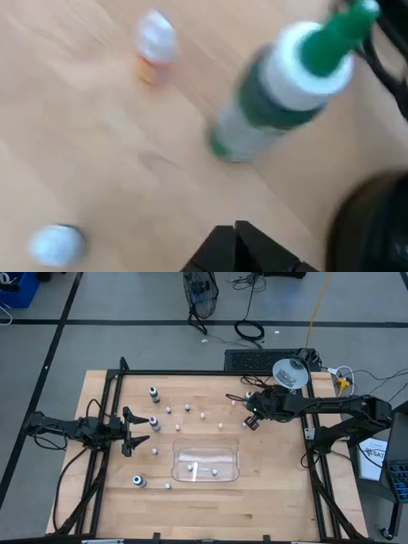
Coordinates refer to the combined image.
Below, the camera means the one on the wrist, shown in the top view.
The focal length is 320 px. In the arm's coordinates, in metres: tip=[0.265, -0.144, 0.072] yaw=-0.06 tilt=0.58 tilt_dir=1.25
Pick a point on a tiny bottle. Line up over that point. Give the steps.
Tiny bottle: at (58, 244)
Where the gripper would land: (199, 236)
Offset right in the image ≈ -0.065 m
Offset up in the image ≈ -0.005 m
Image right, in the arm's axes = (cos(yaw), sin(yaw)) = (cos(-0.06), sin(-0.06)) = (0.998, -0.060)
Image up, in the arm's axes = (-sin(yaw), cos(yaw)) = (0.060, 0.998)
Move = offset right · image right + offset up · image up = -0.065 · (0.998, -0.060) + (-0.005) · (0.060, 0.998) = (-0.065, -0.001) m
New position = tip + move = (0.265, -0.144) + (-0.065, -0.001) = (0.200, -0.145) m
Distance to move = √((-0.065)² + (-0.001)²) = 0.065 m
Lined up to begin with (within 0.02 m)? 0.065 ≥ 0.02, so no
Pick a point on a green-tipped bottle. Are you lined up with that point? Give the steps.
Green-tipped bottle: at (274, 97)
Where the gripper would land: (199, 236)
Offset right in the image ≈ 0.016 m
Offset up in the image ≈ 0.050 m
Image right, in the arm's axes = (cos(yaw), sin(yaw)) = (cos(-0.06), sin(-0.06)) = (0.998, -0.060)
Image up, in the arm's axes = (-sin(yaw), cos(yaw)) = (0.060, 0.998)
Move = offset right · image right + offset up · image up = 0.016 · (0.998, -0.060) + 0.050 · (0.060, 0.998) = (0.019, 0.049) m
New position = tip + move = (0.265, -0.144) + (0.019, 0.049) = (0.284, -0.095) m
Distance to move = √(0.019² + 0.049²) = 0.053 m
Lined up (within 0.02 m)? 0.053 ≥ 0.02, so no
